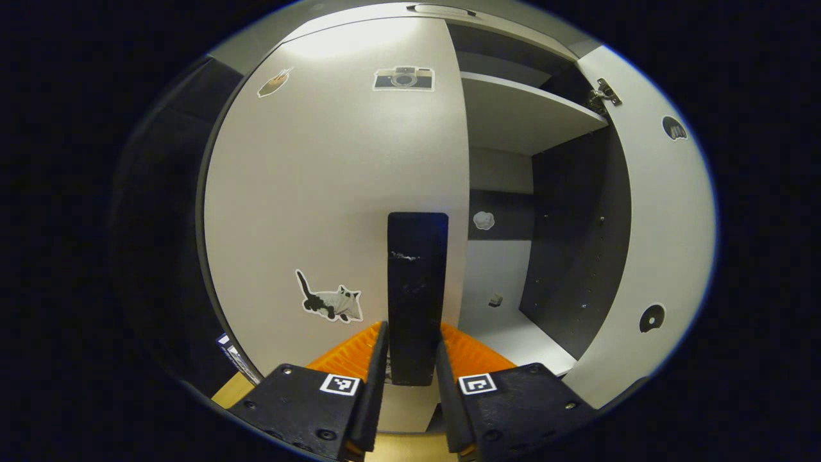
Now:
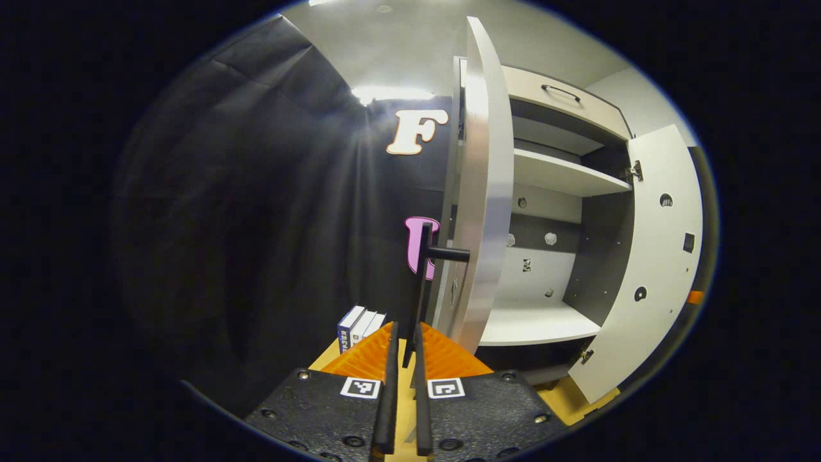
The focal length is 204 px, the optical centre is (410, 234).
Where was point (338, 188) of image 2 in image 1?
hidden
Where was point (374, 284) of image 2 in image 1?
hidden
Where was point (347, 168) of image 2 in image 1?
hidden
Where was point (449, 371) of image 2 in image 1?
on the gripper
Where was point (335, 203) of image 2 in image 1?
hidden
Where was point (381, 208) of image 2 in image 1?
hidden
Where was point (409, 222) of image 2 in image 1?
hidden
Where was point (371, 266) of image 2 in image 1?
hidden
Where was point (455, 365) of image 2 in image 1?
on the gripper
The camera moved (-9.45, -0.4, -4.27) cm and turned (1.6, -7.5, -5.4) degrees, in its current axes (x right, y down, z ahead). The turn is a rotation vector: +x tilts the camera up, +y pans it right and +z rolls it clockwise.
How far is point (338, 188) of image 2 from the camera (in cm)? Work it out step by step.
In image 1: hidden, so can't triangulate
Estimated depth ~ 30.7 cm
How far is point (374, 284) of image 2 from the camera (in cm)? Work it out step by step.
In image 1: hidden, so can't triangulate
Estimated depth ~ 31.9 cm
